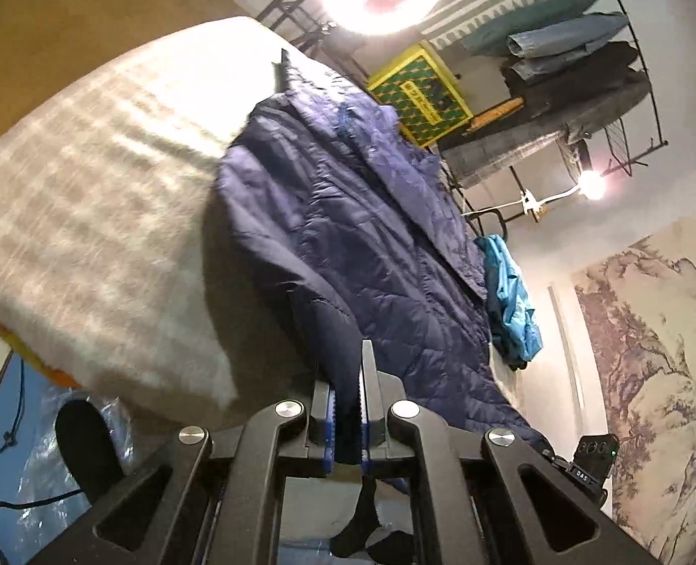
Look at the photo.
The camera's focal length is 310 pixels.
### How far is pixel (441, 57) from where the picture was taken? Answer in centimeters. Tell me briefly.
Seen from the camera, pixel (441, 57) lies at a depth of 95.9 cm.

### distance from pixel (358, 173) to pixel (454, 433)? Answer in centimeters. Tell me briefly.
The Euclidean distance from pixel (358, 173) to pixel (454, 433) measures 39.1 cm.

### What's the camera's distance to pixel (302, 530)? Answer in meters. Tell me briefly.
In camera coordinates, pixel (302, 530) has a depth of 0.417 m.

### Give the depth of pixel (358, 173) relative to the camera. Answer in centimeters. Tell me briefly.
In camera coordinates, pixel (358, 173) has a depth of 41.3 cm.

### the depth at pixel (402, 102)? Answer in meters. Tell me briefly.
Pixel (402, 102) appears at a camera distance of 1.004 m.

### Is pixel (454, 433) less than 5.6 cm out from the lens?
No.

